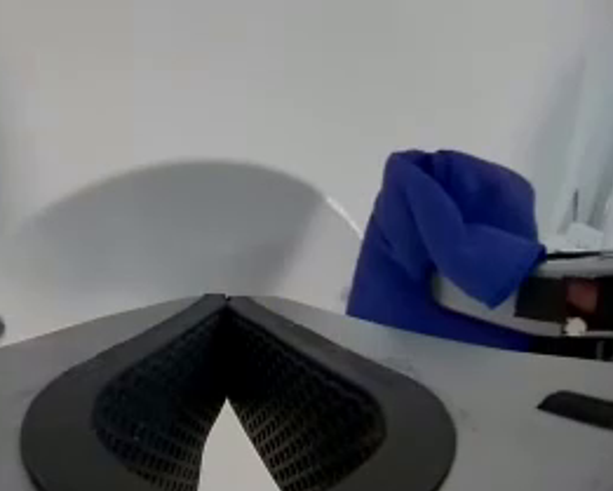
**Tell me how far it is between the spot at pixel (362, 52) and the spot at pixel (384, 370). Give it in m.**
About 0.490m.

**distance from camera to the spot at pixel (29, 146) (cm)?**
The spot at pixel (29, 146) sits about 29.4cm away.

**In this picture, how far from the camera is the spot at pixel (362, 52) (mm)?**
The depth is 466mm.

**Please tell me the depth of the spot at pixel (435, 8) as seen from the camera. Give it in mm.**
Looks like 512mm.

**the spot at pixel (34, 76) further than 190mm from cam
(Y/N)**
Y.

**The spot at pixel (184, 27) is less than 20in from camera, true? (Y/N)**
Y.

